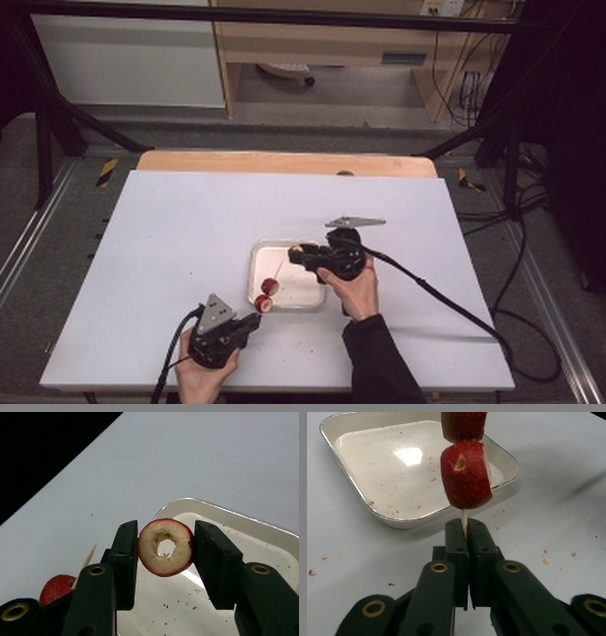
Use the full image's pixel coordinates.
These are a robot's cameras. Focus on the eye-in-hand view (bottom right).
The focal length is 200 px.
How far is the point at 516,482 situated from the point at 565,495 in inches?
2.11

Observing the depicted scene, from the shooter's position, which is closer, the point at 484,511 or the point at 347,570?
the point at 347,570

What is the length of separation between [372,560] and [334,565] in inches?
0.89

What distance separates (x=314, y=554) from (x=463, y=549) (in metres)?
0.101

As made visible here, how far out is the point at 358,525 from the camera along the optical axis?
14.1 cm

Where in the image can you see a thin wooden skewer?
(464, 516)

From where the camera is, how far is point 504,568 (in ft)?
0.230

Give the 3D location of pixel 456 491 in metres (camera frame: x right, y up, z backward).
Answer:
(0.000, 0.013, -0.085)

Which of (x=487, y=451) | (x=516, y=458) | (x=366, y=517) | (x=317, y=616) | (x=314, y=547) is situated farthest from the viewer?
(x=516, y=458)

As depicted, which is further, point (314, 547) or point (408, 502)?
point (408, 502)

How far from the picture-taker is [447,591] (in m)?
0.059

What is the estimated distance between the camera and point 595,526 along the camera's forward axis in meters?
0.199

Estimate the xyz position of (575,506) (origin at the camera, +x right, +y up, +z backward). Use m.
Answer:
(0.120, 0.017, -0.212)

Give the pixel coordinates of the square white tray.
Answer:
[351,482]

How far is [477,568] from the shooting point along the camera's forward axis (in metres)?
0.075

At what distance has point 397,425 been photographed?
0.228 m

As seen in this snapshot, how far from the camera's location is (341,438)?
0.192m

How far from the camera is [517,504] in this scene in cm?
19.4
